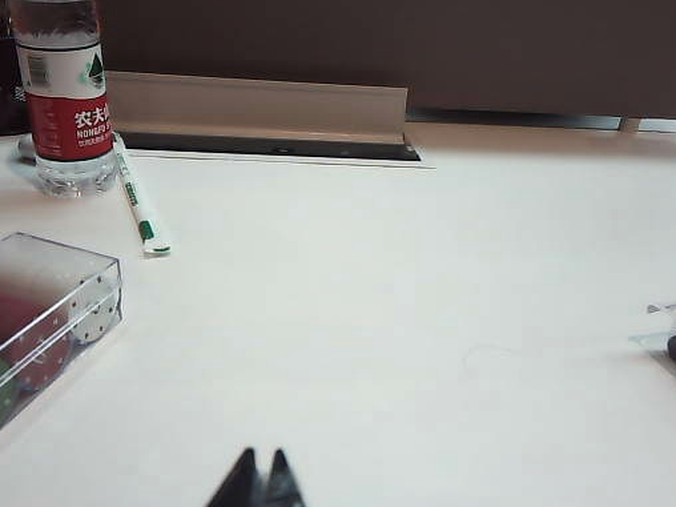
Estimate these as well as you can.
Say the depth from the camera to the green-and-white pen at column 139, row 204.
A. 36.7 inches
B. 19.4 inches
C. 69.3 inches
B
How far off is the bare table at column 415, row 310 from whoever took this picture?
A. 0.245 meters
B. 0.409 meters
B
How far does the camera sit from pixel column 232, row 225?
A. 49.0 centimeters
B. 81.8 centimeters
A
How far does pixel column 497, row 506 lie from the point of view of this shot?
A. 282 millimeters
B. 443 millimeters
A
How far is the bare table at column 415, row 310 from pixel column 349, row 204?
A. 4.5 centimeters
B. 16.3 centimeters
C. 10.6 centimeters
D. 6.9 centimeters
B
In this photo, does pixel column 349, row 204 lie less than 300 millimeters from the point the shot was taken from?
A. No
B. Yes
A
